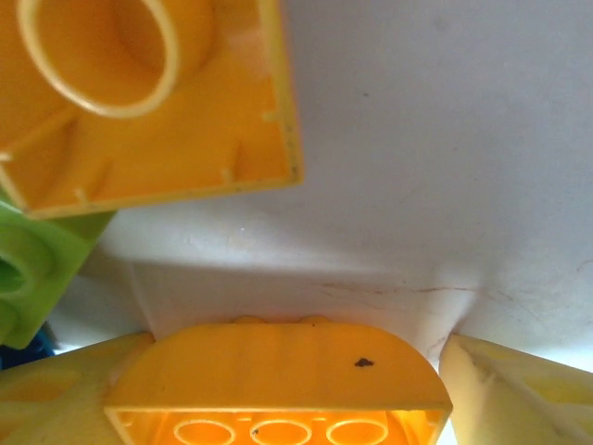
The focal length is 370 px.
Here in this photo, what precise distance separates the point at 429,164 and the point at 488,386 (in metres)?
0.048

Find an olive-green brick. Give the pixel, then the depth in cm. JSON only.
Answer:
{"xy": [27, 269], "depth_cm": 4.8}

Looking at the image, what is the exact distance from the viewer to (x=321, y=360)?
0.074 meters

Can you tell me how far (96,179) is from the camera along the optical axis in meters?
0.041

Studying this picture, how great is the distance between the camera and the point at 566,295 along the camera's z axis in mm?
81

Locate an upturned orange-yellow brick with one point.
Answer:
(139, 93)

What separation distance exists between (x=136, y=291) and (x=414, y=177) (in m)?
0.063

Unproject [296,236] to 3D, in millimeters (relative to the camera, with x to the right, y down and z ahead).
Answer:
(0, 3, 71)

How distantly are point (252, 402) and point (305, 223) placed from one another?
0.034m

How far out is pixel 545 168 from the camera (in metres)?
0.062

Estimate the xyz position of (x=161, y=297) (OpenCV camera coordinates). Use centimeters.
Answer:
(-3.0, 1.7, 8.1)

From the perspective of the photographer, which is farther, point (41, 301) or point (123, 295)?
point (123, 295)

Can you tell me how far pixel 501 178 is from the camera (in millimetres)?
63

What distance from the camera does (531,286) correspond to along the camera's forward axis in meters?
0.079

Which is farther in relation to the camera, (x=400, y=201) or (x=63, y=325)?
(x=63, y=325)

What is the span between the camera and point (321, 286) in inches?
3.11

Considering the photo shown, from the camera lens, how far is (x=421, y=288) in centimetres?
8.0

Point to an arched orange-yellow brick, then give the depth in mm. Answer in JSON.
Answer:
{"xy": [278, 365], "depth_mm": 73}

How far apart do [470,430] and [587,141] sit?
0.211ft

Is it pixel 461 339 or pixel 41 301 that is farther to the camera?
pixel 461 339
